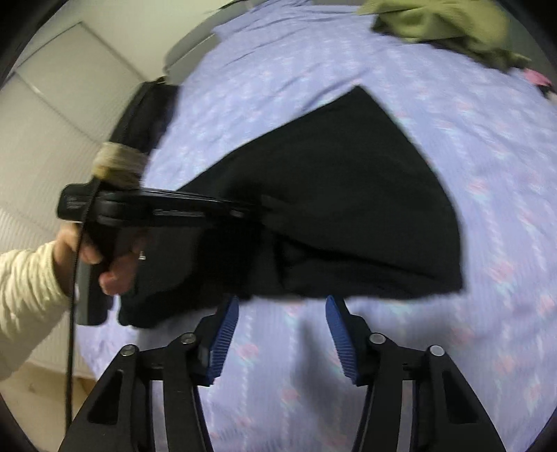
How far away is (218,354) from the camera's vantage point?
78 mm

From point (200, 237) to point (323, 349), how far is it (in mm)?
190

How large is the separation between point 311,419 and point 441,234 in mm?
181

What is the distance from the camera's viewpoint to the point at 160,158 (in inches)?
20.27

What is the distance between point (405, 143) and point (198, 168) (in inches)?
13.10

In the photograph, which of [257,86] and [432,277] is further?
[257,86]

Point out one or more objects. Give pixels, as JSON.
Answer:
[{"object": "olive-green garment", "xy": [445, 24]}, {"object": "cream sleeve", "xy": [27, 296]}]

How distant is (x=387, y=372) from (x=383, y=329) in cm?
9.0

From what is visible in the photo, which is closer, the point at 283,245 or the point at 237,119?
the point at 283,245

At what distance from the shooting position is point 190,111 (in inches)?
23.90

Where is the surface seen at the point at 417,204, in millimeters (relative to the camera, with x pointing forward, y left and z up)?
(152, -113, 28)

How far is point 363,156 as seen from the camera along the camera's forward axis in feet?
0.62

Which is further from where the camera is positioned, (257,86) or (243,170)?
(257,86)

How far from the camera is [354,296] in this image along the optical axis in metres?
0.16

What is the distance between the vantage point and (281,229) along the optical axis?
0.20 meters

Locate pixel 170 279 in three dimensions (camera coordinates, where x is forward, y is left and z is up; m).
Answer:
(0.252, 0.146, -0.054)

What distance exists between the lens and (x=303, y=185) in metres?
0.21

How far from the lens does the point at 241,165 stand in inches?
10.42
